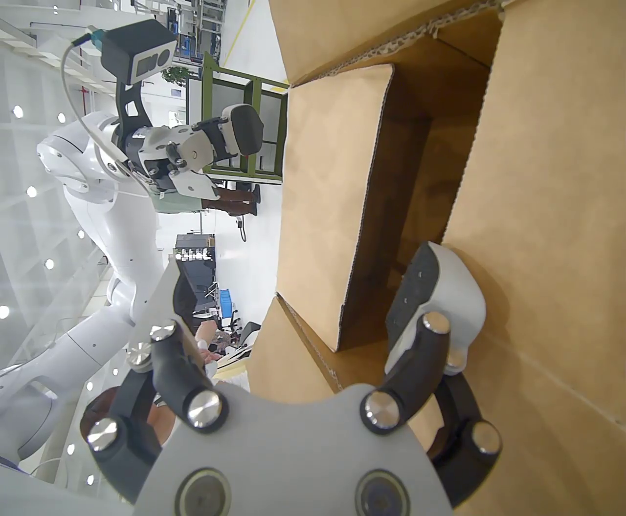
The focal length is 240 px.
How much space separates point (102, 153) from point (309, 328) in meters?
0.300

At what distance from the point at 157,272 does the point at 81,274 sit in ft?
21.710

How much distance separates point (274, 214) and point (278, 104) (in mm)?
1151

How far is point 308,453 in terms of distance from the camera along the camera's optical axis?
0.051 meters

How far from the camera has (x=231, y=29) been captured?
3.877 metres

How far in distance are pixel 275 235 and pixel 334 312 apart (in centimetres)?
251.3

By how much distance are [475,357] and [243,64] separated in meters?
4.449

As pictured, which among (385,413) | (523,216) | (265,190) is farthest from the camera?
(265,190)

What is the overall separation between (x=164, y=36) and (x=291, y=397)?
0.355 metres

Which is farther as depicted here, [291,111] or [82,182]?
[82,182]

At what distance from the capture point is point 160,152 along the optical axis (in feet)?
0.752

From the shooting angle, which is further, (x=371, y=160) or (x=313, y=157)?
(x=313, y=157)

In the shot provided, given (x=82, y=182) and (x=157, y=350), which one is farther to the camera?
(x=82, y=182)

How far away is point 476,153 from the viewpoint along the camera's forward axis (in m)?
0.085

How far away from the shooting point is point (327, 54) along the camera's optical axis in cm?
15.2

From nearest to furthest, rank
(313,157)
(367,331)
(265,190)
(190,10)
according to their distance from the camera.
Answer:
(313,157) < (367,331) < (265,190) < (190,10)

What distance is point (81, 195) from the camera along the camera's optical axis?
0.305 meters

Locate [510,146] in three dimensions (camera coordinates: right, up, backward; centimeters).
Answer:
(7.3, 3.7, -7.5)

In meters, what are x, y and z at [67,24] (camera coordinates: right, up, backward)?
(-4.554, 4.531, -3.925)

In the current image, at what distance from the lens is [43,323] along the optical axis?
4112 millimetres

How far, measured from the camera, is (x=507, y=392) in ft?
0.266

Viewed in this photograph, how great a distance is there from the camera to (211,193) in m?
0.213

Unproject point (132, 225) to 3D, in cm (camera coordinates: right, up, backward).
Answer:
(-25.6, 4.1, -35.1)
